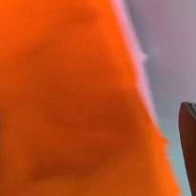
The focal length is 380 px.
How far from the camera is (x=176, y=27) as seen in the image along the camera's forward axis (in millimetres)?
204

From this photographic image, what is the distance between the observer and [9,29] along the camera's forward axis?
156 mm

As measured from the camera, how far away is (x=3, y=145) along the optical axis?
0.16 m

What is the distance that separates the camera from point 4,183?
16.1 centimetres

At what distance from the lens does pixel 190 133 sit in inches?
5.34

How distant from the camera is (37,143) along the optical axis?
6.57 inches

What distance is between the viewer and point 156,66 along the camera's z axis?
23.5 cm
